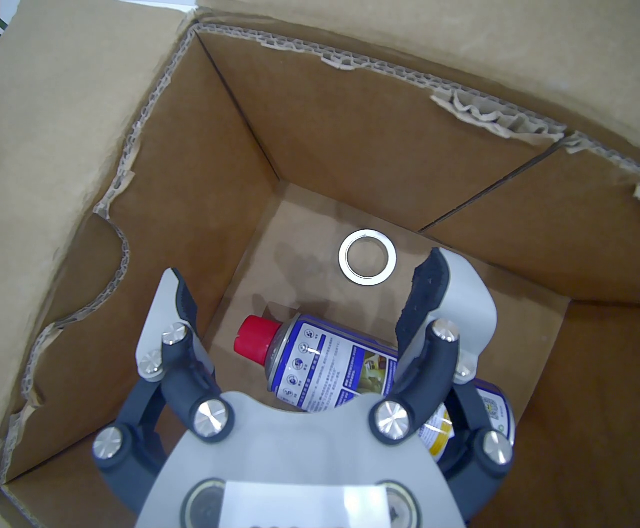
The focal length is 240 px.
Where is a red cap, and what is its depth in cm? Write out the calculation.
Location: (256, 332)
Opposite edges: (247, 357), (264, 318)
Span in the image = √((264 - 247)² + (357 - 318)²) = 43 px
True span ≈ 3.1 cm
Distance = focal length · true span / span in the image = 240 · 3.1 / 43 = 17.3 cm
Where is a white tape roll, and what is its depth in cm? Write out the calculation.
Location: (365, 233)
Opposite edges: (338, 257), (396, 257)
Span in the image = 396 - 338 = 58 px
True span ≈ 5.2 cm
Distance = focal length · true span / span in the image = 240 · 5.2 / 58 = 21.5 cm
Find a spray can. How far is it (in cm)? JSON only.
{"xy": [316, 363], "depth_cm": 15.5}
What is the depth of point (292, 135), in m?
0.146
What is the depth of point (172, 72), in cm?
9.1
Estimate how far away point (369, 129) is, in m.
0.110
